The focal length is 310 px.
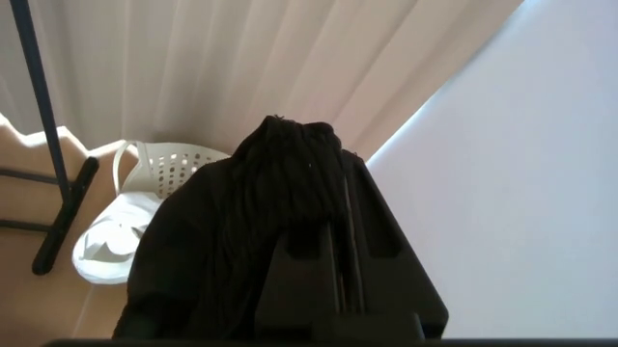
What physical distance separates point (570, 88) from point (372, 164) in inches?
27.40

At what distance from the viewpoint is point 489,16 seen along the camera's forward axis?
0.822 metres

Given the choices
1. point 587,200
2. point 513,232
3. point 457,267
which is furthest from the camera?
point 457,267

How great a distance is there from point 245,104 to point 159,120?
31.2cm

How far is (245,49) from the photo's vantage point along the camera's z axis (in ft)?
2.908

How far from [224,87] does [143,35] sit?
0.257 m

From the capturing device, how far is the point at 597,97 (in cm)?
61.4

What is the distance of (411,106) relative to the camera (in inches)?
42.02

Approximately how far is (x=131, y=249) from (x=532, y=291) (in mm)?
877

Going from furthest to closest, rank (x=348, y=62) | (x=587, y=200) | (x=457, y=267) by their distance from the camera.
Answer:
(x=348, y=62) → (x=457, y=267) → (x=587, y=200)

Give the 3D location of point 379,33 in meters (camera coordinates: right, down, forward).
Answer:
(0.197, -0.386, 0.861)

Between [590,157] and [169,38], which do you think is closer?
[590,157]

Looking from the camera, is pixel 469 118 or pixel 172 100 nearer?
pixel 469 118

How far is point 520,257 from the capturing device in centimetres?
67.9

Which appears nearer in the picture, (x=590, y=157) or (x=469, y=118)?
(x=590, y=157)

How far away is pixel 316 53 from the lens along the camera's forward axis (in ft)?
2.976

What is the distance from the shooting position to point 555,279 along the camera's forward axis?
61.3 cm

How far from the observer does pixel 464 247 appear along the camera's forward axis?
0.802 metres

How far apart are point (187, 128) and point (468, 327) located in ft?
3.476

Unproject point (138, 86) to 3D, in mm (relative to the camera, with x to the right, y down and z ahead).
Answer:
(-545, -283, 1009)

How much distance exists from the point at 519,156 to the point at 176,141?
1095mm

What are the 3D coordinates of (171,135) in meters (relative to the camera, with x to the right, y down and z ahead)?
(-0.505, -0.143, 1.165)

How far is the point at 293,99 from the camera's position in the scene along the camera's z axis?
104.8 cm
